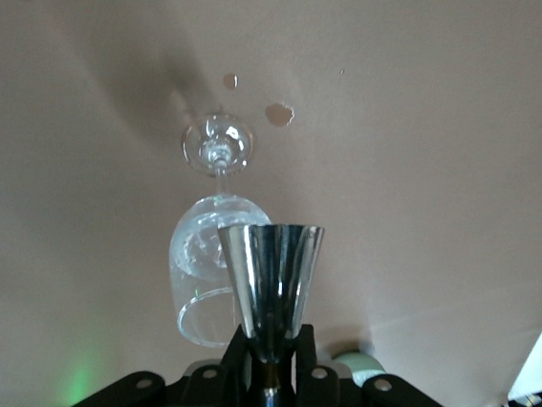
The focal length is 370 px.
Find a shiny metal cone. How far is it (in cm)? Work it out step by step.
Location: (271, 257)
Endpoints: (271, 225), (271, 362)
Span in the image = 362 - 225 = 137 px
Actual span: about 5.0 cm
Depth = focal length * actual span / span in the image = 370 * 5.0 / 137 = 13.5 cm
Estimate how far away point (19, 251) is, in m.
0.404
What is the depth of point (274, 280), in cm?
12.7
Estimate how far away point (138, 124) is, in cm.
33.2
